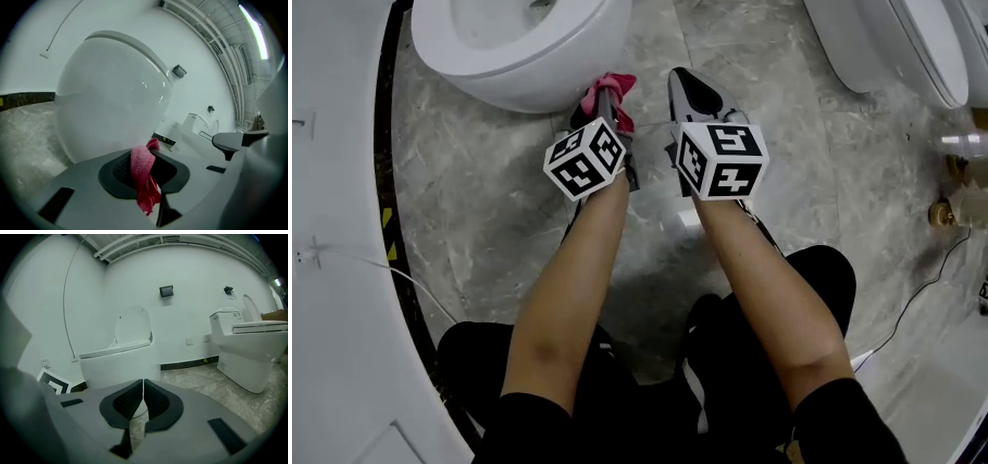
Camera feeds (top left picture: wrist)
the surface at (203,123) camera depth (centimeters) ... 75.5
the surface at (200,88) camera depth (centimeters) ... 97.5
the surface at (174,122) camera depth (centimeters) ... 101.4
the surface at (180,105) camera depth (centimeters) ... 96.9
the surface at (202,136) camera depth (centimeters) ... 53.3
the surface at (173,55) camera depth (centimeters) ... 77.5
